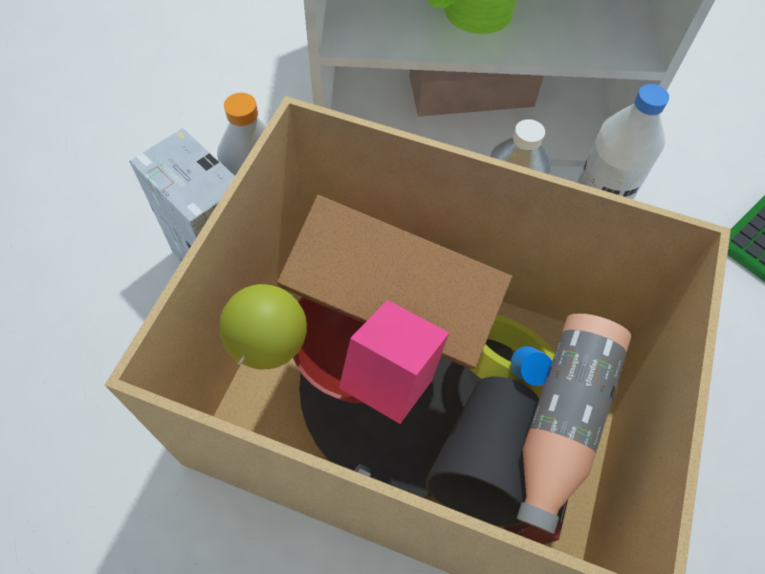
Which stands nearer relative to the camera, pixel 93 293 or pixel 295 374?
pixel 295 374

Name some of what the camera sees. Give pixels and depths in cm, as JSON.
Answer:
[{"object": "box", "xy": [396, 272], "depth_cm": 53.4}, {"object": "block", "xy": [392, 360], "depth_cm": 46.4}]

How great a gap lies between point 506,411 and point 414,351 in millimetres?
134

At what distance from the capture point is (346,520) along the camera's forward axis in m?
0.56

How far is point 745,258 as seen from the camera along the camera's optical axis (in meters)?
0.77

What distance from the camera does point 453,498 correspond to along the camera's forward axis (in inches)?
23.04

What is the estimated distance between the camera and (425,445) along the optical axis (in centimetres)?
65.2

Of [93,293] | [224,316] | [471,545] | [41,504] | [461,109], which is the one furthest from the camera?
[461,109]

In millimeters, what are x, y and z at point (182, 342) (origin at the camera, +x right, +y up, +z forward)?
(-166, -46, 536)

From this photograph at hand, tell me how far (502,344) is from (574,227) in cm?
16.3

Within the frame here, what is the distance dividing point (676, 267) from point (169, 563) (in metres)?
0.54

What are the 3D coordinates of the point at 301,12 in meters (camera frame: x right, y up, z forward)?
(-0.122, 0.415, 0.981)

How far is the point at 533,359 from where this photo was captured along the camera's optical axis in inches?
22.36

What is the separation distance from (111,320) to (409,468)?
367mm

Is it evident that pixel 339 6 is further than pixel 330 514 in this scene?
Yes

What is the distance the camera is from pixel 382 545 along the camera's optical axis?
607mm

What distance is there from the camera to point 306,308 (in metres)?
0.57

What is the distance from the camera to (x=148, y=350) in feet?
1.59
